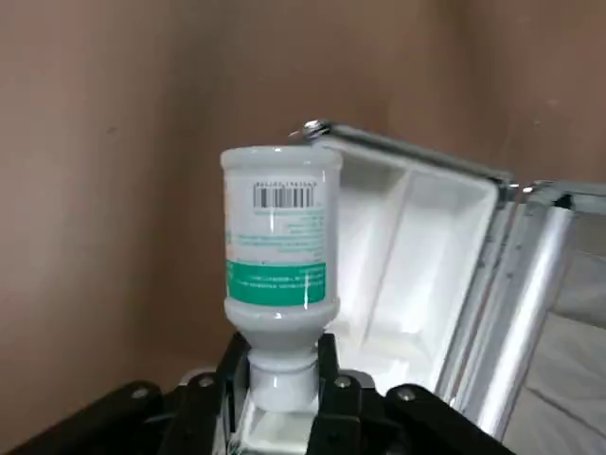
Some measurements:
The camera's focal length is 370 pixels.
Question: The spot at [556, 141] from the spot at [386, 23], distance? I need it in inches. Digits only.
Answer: 8.7

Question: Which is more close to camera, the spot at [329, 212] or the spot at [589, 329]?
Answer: spot at [329, 212]

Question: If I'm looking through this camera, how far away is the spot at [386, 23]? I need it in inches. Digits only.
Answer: 13.4

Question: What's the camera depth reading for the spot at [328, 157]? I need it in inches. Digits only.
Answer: 5.0

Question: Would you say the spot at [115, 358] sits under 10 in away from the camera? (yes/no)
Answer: No

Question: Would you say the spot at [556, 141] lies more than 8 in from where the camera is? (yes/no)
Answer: Yes

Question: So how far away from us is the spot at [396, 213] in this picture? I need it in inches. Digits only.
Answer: 11.1

